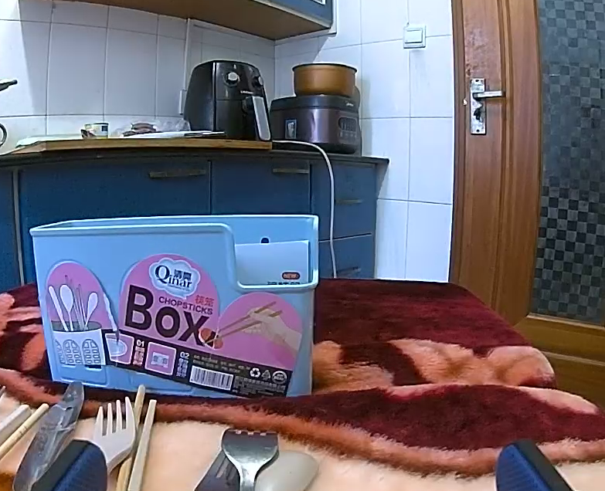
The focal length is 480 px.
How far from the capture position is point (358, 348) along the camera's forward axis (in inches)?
13.93

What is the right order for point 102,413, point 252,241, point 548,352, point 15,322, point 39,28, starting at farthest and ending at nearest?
point 548,352
point 39,28
point 15,322
point 252,241
point 102,413

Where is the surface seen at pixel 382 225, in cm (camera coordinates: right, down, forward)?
(28.8, -7.4, 170.5)

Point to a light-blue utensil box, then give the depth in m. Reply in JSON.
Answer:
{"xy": [178, 305], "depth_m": 0.271}

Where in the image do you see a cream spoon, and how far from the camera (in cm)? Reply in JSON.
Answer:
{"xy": [277, 489], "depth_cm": 18.1}

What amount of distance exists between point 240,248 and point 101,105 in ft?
4.081

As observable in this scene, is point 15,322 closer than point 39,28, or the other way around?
point 15,322

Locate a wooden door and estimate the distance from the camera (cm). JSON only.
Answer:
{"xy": [576, 98], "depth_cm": 119.1}

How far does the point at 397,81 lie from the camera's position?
159.6cm

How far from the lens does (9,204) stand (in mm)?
719

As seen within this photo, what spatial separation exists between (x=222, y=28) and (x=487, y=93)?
0.994 m

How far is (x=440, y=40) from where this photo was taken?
1469 mm

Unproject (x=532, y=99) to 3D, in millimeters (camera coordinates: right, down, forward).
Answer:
(680, -456, 1253)

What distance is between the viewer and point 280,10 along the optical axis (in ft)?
4.912

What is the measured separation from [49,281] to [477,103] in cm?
135.5

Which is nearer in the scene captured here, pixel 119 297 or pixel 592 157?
pixel 119 297

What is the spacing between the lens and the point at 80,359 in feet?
0.929

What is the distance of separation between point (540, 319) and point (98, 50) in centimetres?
159.6

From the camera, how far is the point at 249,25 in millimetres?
1661

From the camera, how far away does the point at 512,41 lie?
1254 millimetres
